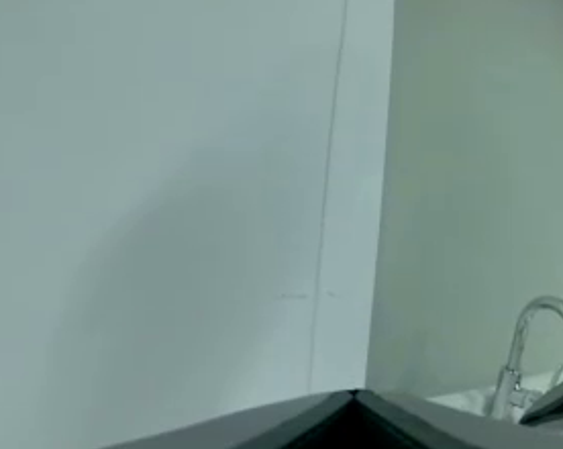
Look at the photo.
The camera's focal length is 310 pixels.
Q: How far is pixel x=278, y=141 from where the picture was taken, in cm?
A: Roughly 45.6cm from the viewpoint.
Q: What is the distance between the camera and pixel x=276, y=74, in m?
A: 0.461m from the camera.
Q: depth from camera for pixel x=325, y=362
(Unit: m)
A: 0.447m from the camera.
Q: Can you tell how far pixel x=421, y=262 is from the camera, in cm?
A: I'd say 67.8cm.
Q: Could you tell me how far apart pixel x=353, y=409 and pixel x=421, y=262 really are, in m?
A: About 0.663m apart.
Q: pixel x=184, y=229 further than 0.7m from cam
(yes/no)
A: No
